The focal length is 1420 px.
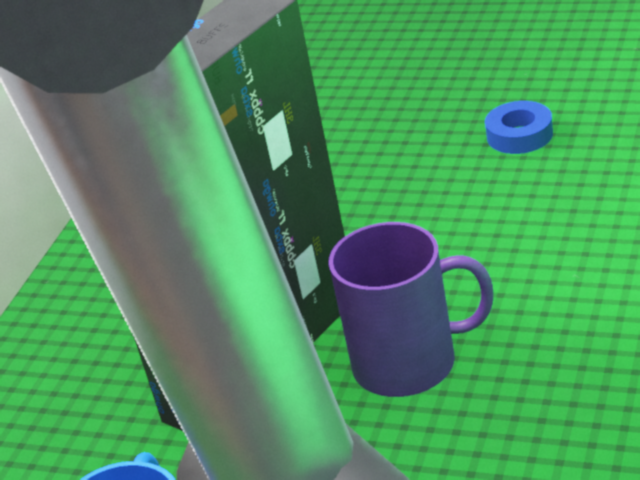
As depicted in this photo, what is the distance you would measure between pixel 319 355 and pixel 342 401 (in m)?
0.06

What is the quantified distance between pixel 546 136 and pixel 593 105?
76 mm

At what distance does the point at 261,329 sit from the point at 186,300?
4.6cm

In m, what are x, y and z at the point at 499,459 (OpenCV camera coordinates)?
(0.128, 0.157, 1.018)

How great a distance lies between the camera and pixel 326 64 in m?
1.52

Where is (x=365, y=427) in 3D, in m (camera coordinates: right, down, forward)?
(0.034, 0.141, 1.068)

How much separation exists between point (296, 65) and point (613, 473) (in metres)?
0.37

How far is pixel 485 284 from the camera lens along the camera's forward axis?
1.07m

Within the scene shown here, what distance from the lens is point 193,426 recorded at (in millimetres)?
710

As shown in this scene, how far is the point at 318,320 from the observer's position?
3.787 ft

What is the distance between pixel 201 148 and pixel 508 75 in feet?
2.87

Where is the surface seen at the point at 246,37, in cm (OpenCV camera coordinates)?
(-5.1, -14.2, 99.5)

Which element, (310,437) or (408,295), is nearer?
(310,437)

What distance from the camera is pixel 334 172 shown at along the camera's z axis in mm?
1354

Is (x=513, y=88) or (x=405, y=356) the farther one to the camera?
(x=513, y=88)

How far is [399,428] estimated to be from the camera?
106.1cm

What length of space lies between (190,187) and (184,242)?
0.087ft

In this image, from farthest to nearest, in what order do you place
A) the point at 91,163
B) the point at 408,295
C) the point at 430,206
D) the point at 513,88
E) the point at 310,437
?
1. the point at 513,88
2. the point at 430,206
3. the point at 408,295
4. the point at 310,437
5. the point at 91,163

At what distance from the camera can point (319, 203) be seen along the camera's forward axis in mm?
1115

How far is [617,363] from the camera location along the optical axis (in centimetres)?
107.7

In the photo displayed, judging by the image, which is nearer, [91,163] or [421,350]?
[91,163]

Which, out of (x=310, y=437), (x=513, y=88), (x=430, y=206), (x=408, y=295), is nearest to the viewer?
(x=310, y=437)

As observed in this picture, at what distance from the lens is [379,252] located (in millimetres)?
1104
